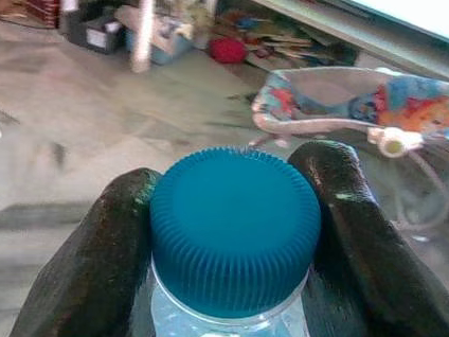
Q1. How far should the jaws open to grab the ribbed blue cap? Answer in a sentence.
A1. The breadth of the ribbed blue cap is about 2.9 cm.

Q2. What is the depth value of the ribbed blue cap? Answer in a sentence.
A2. The camera is separated from the ribbed blue cap by 7.4 cm.

